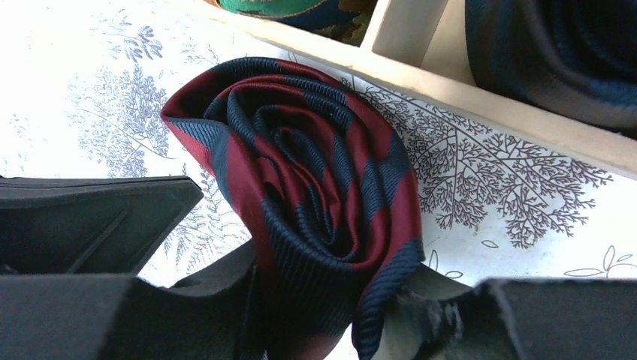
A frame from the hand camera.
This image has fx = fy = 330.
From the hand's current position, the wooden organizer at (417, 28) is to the right.
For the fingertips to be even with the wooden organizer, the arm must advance 0.028 m.
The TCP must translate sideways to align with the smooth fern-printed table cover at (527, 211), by 0.076 m to the right.
